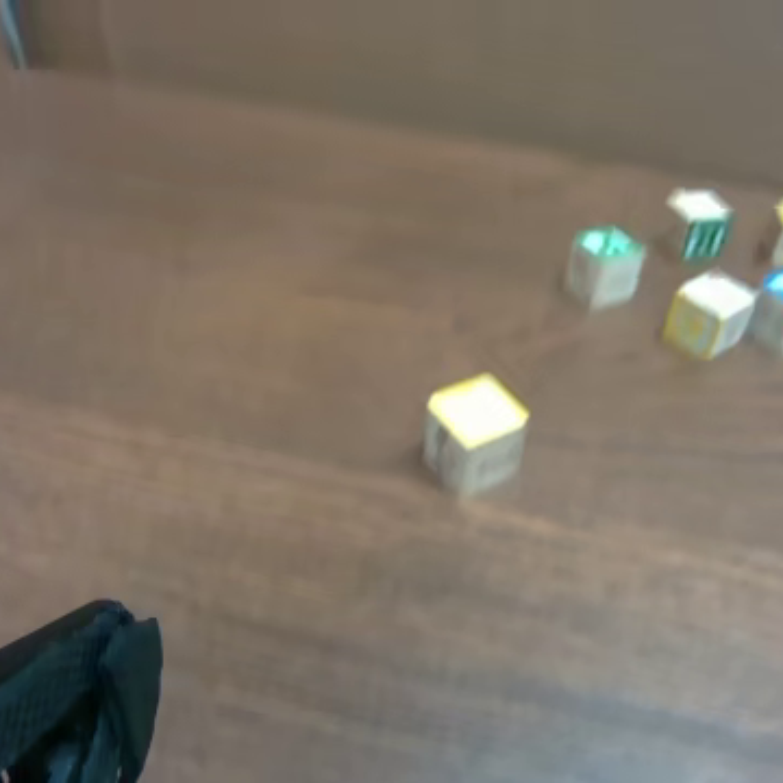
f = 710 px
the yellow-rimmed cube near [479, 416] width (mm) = 39
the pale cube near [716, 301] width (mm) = 39
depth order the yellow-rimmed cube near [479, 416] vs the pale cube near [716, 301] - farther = pale cube
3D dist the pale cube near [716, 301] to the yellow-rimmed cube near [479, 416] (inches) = 6
